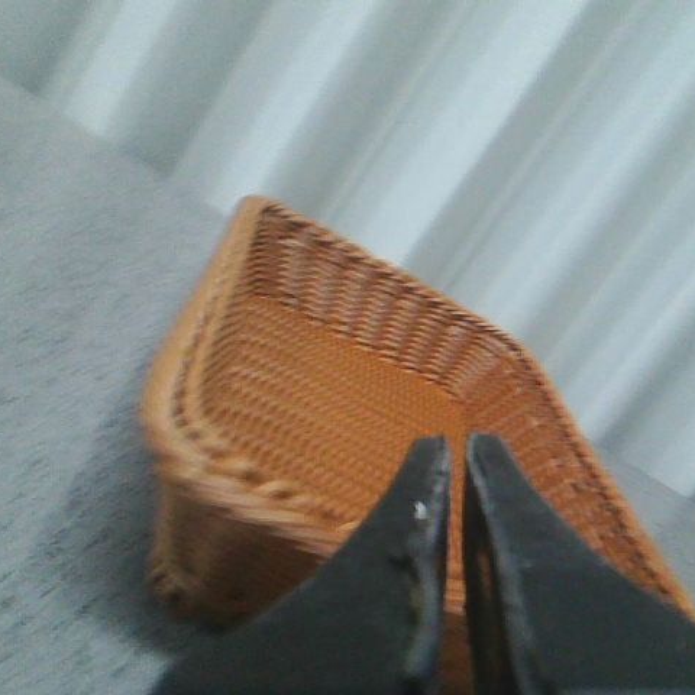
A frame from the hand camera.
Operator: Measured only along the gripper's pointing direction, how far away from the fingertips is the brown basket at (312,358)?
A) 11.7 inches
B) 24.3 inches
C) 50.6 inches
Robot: A
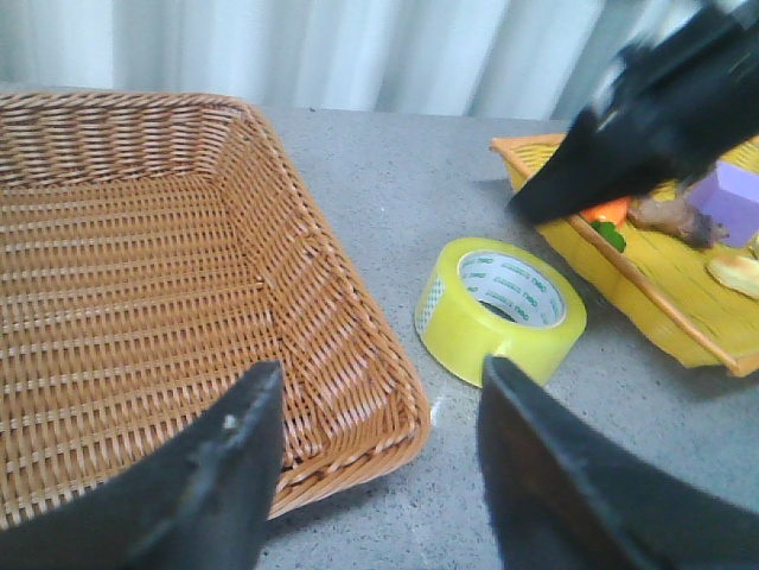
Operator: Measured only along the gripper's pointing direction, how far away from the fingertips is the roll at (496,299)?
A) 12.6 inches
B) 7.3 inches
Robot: A
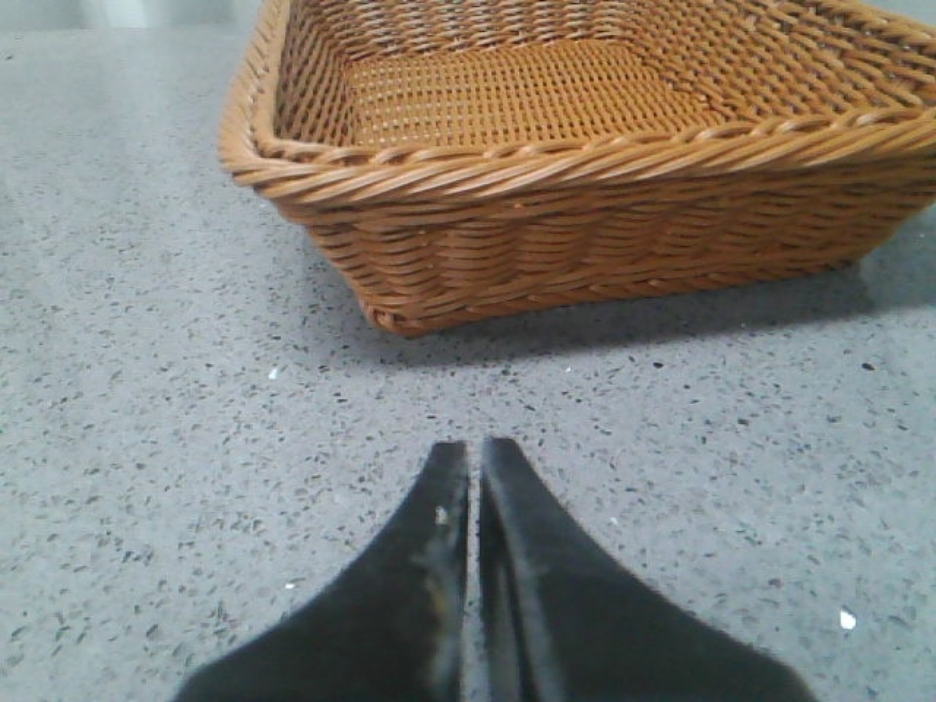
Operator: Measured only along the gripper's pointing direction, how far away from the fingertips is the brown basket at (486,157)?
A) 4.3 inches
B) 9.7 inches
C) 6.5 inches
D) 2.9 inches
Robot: D
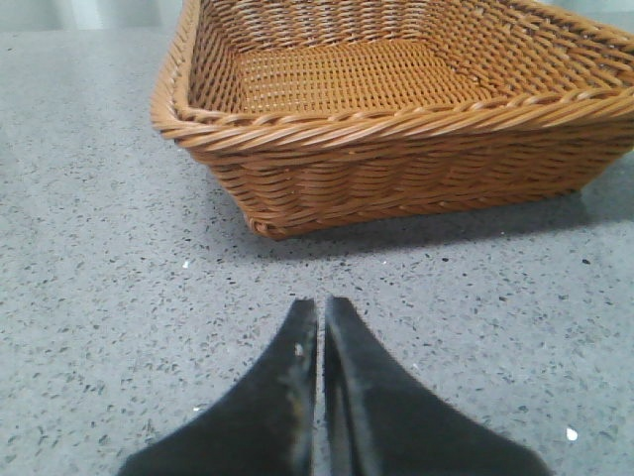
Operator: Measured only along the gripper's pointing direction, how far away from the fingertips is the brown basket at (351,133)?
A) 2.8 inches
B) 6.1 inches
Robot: A
